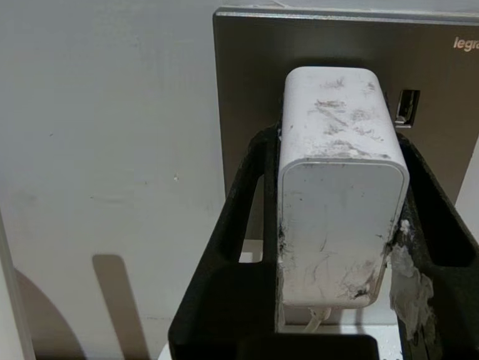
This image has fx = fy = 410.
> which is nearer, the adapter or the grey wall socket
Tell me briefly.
That's the adapter.
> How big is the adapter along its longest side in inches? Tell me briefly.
Probably 2.8 in.
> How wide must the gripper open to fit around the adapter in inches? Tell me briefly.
Maybe 1.2 in.
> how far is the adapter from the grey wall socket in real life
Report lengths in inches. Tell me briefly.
approx 1.9 in
